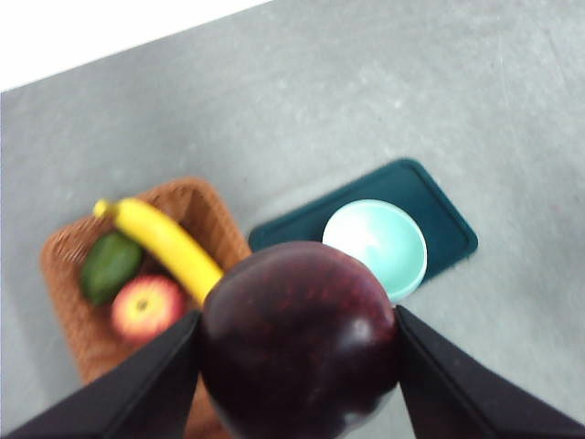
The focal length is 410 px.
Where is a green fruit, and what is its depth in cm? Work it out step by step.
Pixel: (110, 265)
Edges: (89, 298), (129, 237)
Size in the image = √((129 − 89)² + (298 − 237)²) = 73 px
Actual size ≈ 7.5 cm
Distance from the camera = focal length × actual size / size in the image = 410 × 7.5 / 73 = 42.1 cm
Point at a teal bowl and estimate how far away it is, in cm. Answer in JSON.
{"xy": [376, 242], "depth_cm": 52.9}
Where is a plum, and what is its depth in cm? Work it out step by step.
Pixel: (299, 339)
Edges: (201, 340), (398, 340)
Size in the image = 398 − 201 = 197 px
Actual size ≈ 5.0 cm
Distance from the camera = focal length × actual size / size in the image = 410 × 5.0 / 197 = 10.4 cm
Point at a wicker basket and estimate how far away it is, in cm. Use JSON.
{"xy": [86, 329], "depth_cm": 42.0}
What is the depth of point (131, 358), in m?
0.092
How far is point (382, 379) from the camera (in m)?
0.099
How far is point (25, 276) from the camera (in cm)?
49.0
